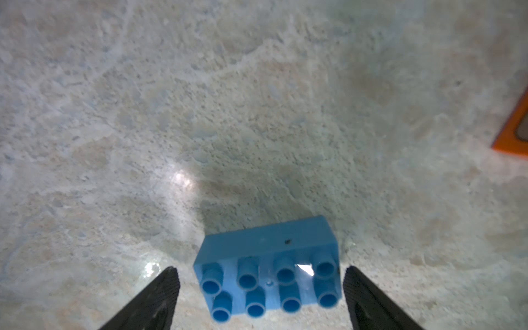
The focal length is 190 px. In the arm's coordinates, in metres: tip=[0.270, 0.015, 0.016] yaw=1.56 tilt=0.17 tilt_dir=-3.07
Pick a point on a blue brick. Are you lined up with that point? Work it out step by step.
Blue brick: at (265, 242)
Where the gripper would land: (260, 273)
Error right in the image ≈ 0.003 m
Error up in the image ≈ 0.019 m
Image right, in the arm's axes = (cos(yaw), sin(yaw)) = (cos(1.56), sin(1.56)) = (0.011, 1.000)
Image up, in the arm's axes = (-sin(yaw), cos(yaw)) = (-1.000, 0.011)
Move = error right × image right + error up × image up = 0.003 × (0.011, 1.000) + 0.019 × (-1.000, 0.011) = (-0.019, 0.003) m
Goal = tip + move = (0.270, 0.015) + (-0.019, 0.003) = (0.251, 0.018) m
Distance to move = √((-0.019)² + 0.003²) = 0.019 m
Lined up (within 0.02 m)? 0.019 < 0.02, so yes
